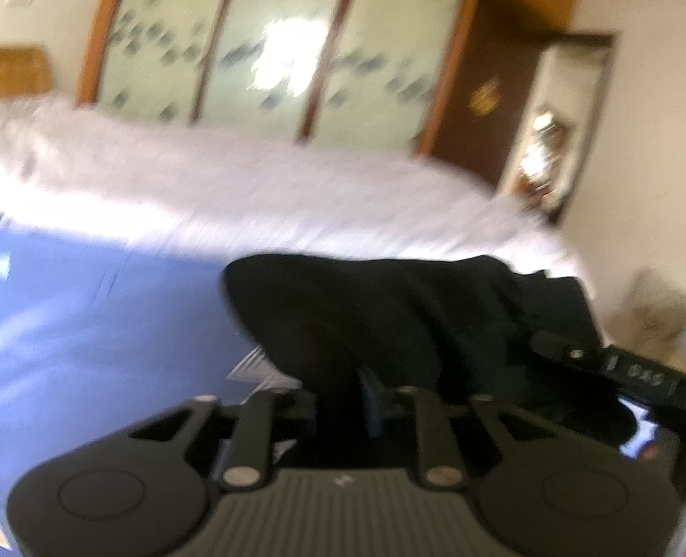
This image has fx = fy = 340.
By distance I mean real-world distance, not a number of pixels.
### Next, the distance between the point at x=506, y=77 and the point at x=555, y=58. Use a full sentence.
In the real scene, the point at x=506, y=77 and the point at x=555, y=58 are separated by 0.60 metres, point to point.

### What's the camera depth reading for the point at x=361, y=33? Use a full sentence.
The distance from the camera to the point at x=361, y=33 is 1.48 metres.

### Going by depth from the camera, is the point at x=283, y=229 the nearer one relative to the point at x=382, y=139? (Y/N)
Y

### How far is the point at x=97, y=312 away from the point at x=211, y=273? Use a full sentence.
The distance of the point at x=97, y=312 from the point at x=211, y=273 is about 0.20 metres.

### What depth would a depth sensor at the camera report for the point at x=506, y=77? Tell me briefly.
The point at x=506, y=77 sits 1.82 metres from the camera.

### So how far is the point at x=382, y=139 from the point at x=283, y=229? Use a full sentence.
The segment joining the point at x=382, y=139 and the point at x=283, y=229 has a length of 1.44 metres.

